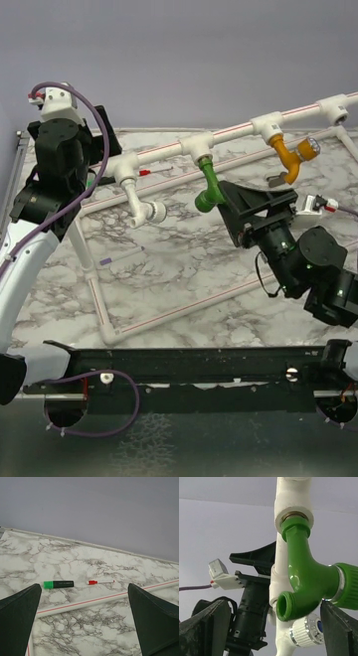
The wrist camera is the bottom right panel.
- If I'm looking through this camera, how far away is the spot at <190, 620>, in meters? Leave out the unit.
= 0.106
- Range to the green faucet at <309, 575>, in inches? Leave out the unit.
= 5.9
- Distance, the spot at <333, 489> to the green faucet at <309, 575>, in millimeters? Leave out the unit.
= 739
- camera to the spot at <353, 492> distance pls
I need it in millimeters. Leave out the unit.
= 787
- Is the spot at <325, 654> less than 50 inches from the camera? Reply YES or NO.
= YES
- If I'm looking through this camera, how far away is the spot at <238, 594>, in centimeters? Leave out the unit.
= 76.6
